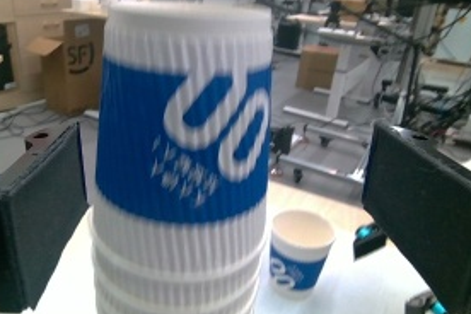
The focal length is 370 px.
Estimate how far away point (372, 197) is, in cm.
10.1
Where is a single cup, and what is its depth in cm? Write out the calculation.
Location: (297, 251)
Edge pixels: (298, 290), (304, 210)
Size in pixels = √((304 - 298)² + (290 - 210)²) = 80 px
Actual size ≈ 9.7 cm
Distance from the camera = focal length · actual size / size in pixels = 370 · 9.7 / 80 = 44.9 cm
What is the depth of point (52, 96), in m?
2.685
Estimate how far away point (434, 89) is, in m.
3.445
